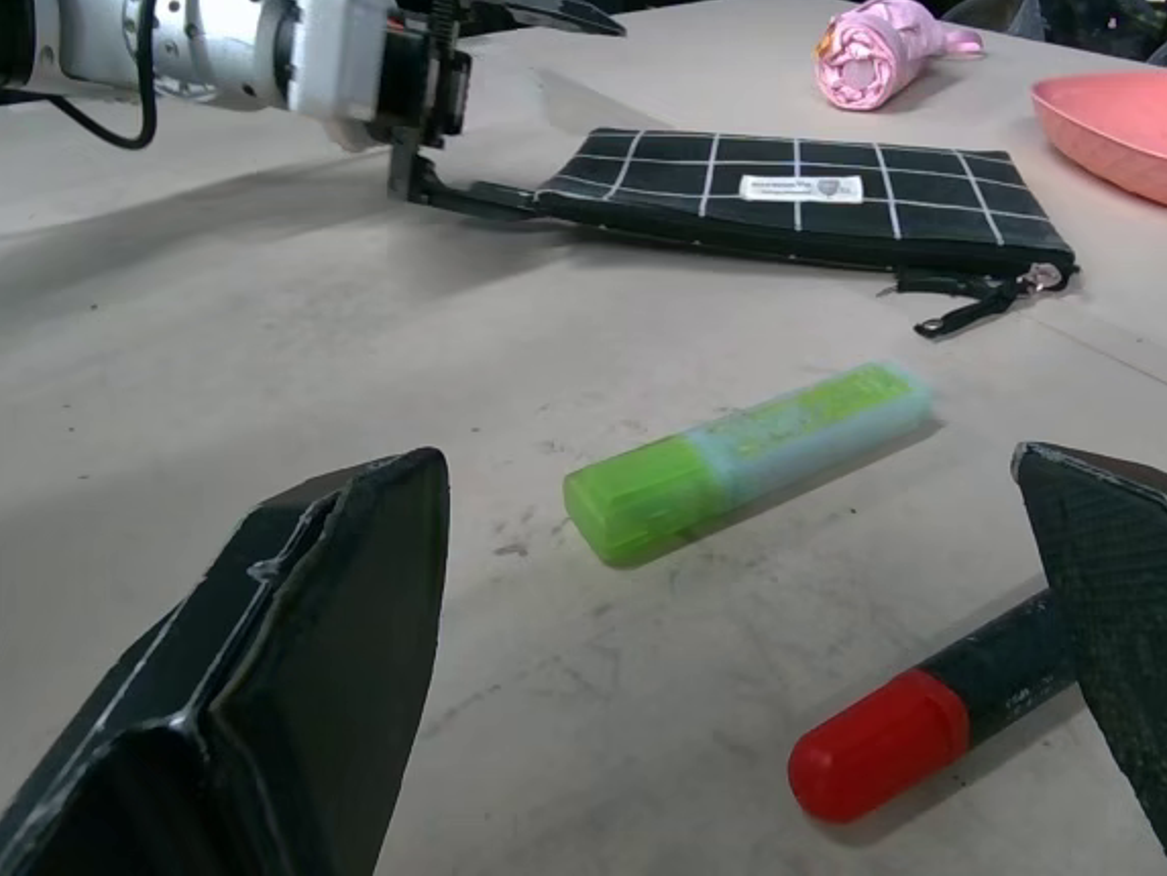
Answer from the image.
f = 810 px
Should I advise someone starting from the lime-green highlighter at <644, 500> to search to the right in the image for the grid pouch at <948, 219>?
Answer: Yes
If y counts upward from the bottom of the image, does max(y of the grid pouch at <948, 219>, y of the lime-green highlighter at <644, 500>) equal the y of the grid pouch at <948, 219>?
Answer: Yes
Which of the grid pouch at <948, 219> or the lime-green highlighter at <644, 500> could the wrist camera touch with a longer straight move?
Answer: The grid pouch
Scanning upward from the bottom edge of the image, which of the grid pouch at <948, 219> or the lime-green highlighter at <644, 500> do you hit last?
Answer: The grid pouch
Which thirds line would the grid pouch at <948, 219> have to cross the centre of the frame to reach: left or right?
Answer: Left
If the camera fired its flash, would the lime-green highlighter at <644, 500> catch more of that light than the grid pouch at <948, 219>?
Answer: Yes
